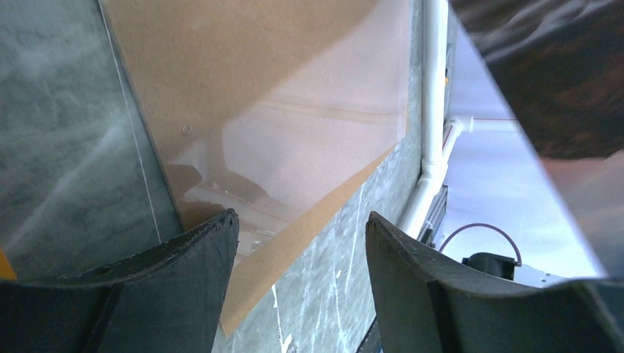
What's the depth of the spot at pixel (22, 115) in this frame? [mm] 84mm
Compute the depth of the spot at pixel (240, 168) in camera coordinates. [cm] 15.7cm
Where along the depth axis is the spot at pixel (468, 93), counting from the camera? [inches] 26.0in
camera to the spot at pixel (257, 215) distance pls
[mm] 174mm
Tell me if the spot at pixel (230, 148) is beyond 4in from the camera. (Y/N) Y
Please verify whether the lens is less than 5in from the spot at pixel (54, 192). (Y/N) Y
